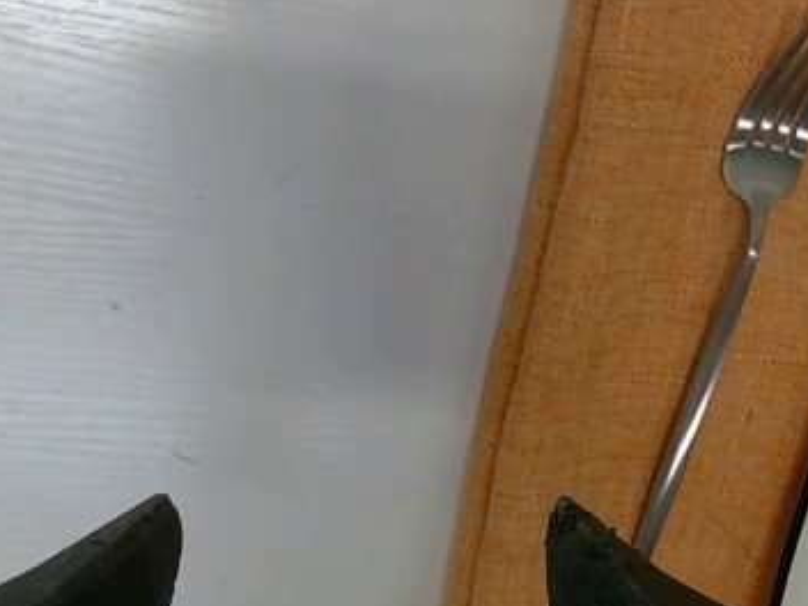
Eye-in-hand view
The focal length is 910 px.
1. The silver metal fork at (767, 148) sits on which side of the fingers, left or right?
Right
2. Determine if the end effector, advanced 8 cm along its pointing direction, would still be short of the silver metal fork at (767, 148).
Yes
